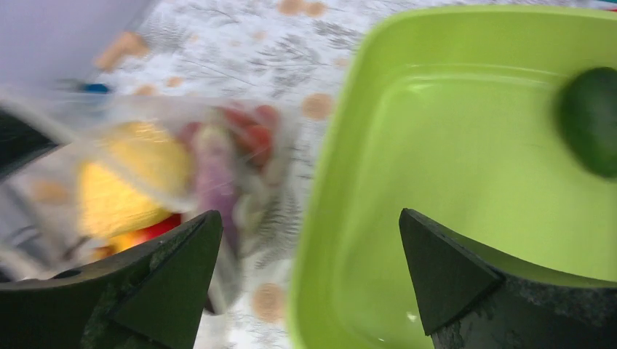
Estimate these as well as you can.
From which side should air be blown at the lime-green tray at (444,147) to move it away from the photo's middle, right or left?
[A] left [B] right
A
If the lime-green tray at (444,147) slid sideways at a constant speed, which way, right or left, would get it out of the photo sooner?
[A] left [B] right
B
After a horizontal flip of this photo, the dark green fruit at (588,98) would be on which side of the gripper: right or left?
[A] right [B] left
B
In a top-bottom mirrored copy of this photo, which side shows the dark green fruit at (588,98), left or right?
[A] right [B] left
A
